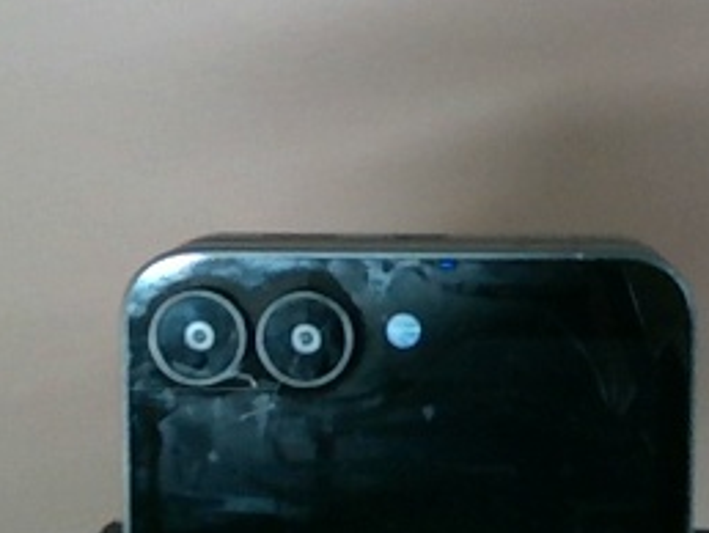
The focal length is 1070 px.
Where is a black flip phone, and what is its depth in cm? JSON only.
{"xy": [410, 446], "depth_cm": 13.0}
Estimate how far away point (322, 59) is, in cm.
29.8
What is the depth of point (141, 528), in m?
0.132
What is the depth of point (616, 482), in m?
0.129
